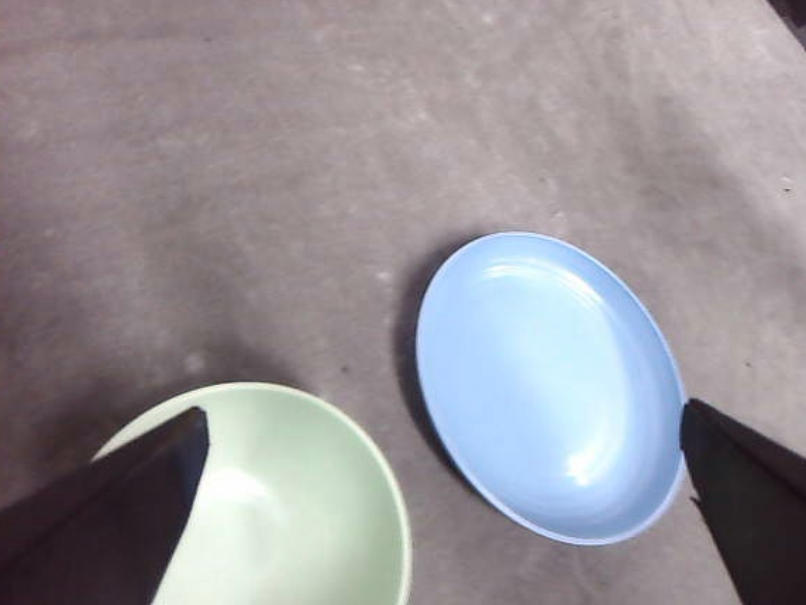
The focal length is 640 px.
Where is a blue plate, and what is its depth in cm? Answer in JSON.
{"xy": [551, 385], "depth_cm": 41.7}
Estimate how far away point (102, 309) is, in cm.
32.1
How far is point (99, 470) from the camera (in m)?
0.095
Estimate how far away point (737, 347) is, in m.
0.532
